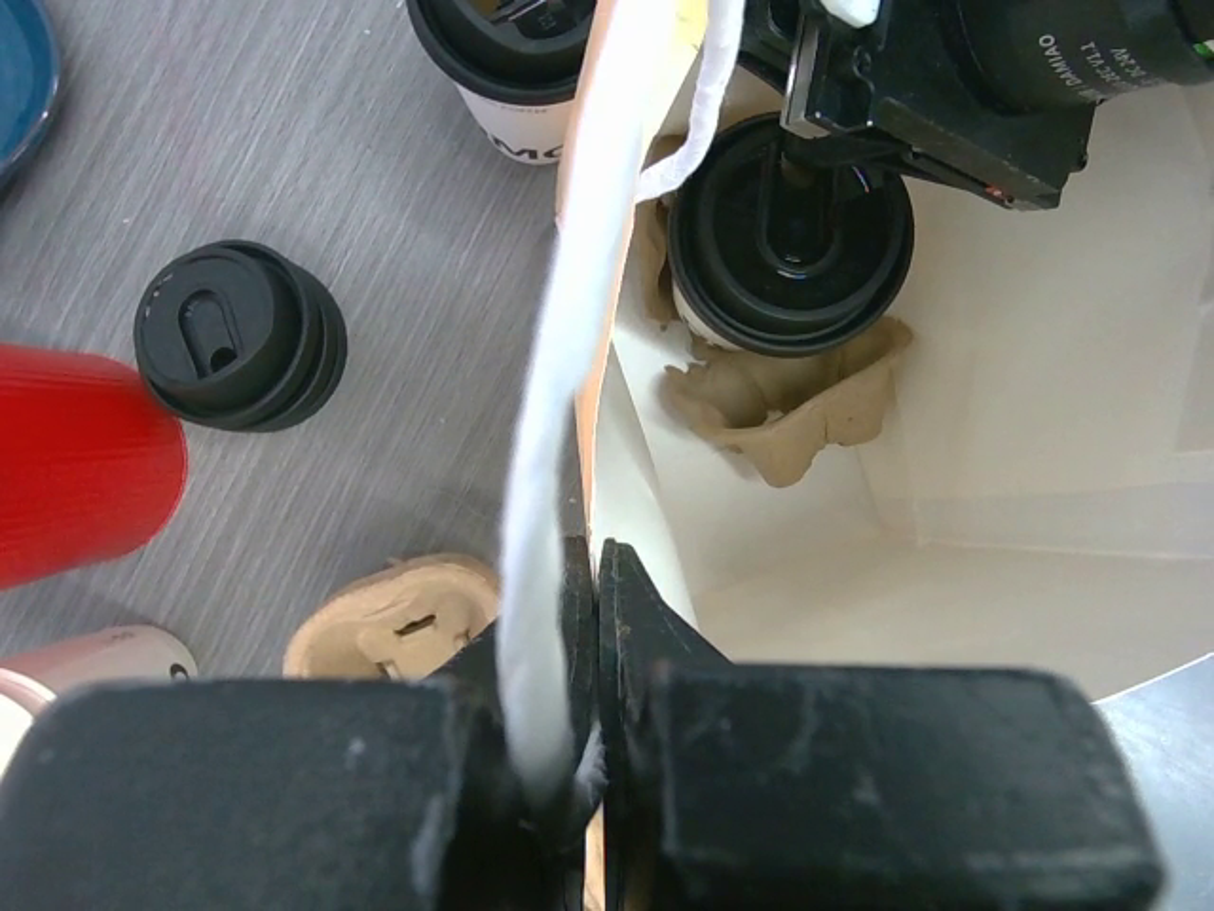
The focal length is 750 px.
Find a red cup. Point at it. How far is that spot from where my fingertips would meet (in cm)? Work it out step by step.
Where the fingertips would meet: pixel (592, 551), depth ≈ 14.9 cm
Red cup: pixel (90, 446), depth ≈ 30.2 cm
Forward = object depth − fingertip depth = 30.2 − 14.9 = 15.3 cm
Right of the fingertips ≈ -20.9 cm
Down from the fingertips ≈ -2.3 cm
Distance = √(forward² + right² + down²) = √(15.3² + (-20.9)² + (-2.3)²) = 26.0 cm
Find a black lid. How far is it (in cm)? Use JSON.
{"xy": [238, 331], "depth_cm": 32.8}
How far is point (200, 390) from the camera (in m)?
0.321
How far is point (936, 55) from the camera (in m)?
0.145
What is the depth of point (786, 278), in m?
0.259
